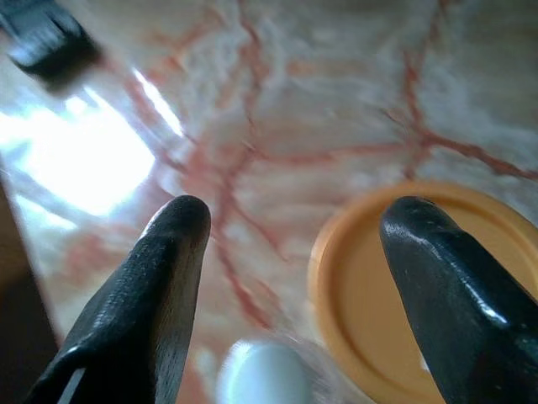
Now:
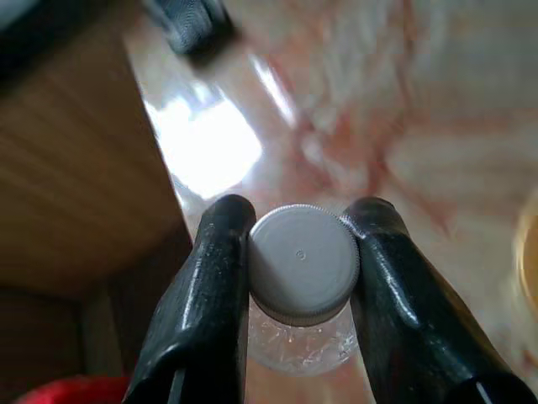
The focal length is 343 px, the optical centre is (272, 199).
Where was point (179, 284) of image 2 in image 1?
on the gripper
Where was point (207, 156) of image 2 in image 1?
[60, 188]
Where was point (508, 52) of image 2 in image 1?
[330, 99]
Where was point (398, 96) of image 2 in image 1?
[246, 132]
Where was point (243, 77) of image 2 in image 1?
[101, 104]
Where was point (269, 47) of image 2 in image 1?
[129, 74]
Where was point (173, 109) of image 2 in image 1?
[20, 135]
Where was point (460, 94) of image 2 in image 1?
[294, 133]
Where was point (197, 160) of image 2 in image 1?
[49, 193]
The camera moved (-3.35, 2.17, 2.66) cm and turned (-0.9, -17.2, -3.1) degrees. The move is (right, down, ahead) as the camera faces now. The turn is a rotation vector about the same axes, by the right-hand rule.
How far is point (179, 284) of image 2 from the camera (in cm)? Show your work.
Match in image 1: it moves with the camera, so can't triangulate
Depth ≈ 6.4 cm
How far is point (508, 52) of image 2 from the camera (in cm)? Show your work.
Match in image 1: (330, 99)
Lens distortion: small
Without the rotation = (330, 99) rotated by (0.9, 17.2, 3.1) degrees = (452, 89)
Parallax in x = 452 - 508 = -56 px
Pixels from centre = 452 - 272 = 180 px
Depth = (focal length × move right - pixels from centre × move ahead) / parallax = (343 × (-3.35) - 180 × 2.66) / (-56) = (-1149.05 - 478.8) / (-56) = -1627.85 / (-56) = 29.1 cm
